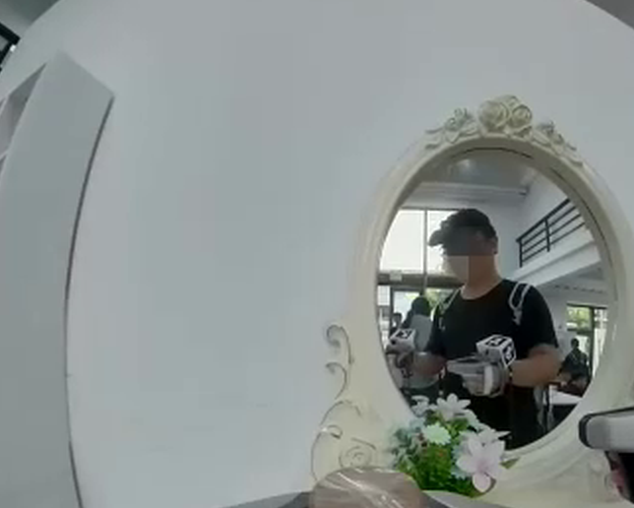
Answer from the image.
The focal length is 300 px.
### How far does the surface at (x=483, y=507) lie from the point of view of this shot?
6.2 cm

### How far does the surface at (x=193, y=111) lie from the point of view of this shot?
76.6 cm

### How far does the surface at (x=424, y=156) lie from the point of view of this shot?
52.8 cm

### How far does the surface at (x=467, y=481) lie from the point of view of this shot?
27.4 cm

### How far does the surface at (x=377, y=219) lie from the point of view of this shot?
51.5 cm

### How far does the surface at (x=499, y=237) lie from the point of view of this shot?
49.9 cm

